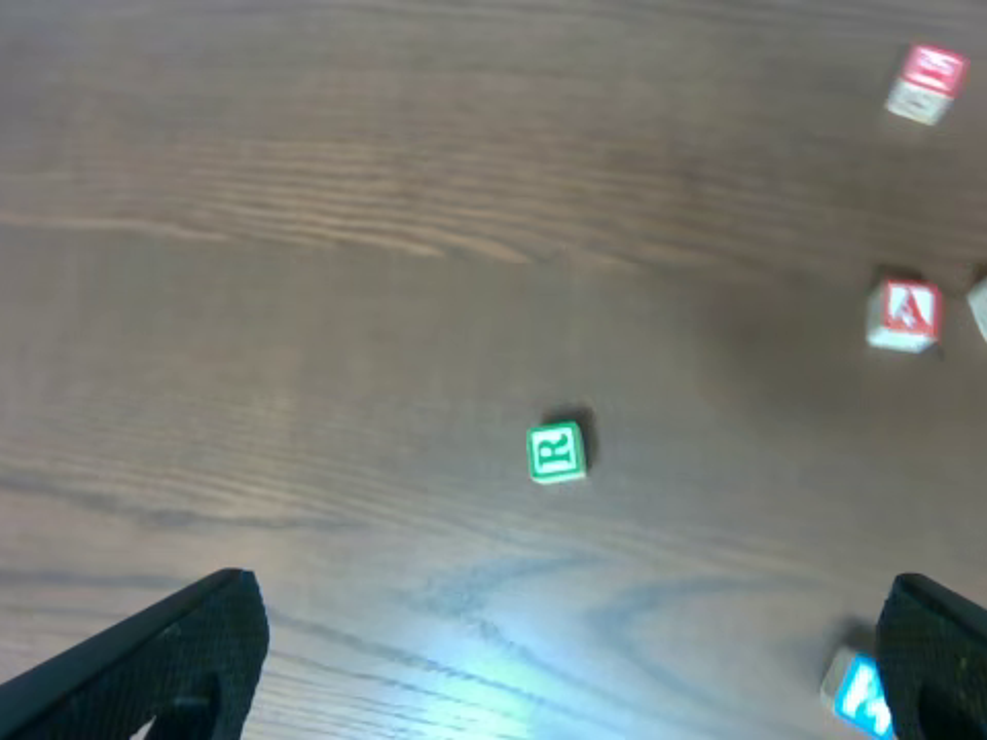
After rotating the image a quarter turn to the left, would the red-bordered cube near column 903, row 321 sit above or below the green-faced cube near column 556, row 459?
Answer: above
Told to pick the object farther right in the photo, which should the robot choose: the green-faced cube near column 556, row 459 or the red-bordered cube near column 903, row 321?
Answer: the red-bordered cube
